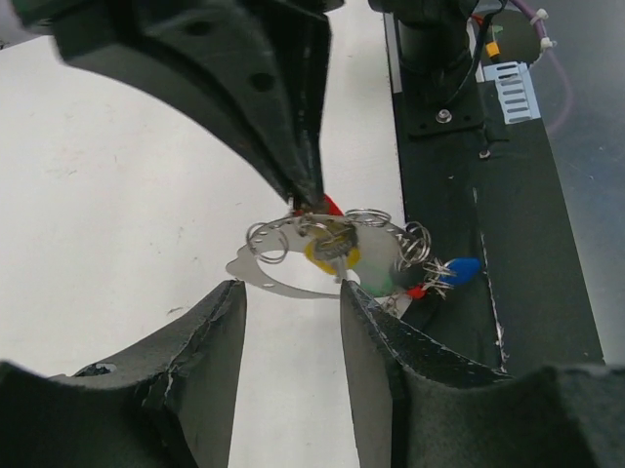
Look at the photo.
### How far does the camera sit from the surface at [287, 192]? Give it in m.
0.178

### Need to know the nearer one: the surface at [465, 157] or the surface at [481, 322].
surface at [481, 322]

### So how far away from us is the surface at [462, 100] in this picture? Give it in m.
0.412

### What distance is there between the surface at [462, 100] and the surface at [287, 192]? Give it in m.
0.301

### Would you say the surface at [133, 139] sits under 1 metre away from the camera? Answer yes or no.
yes

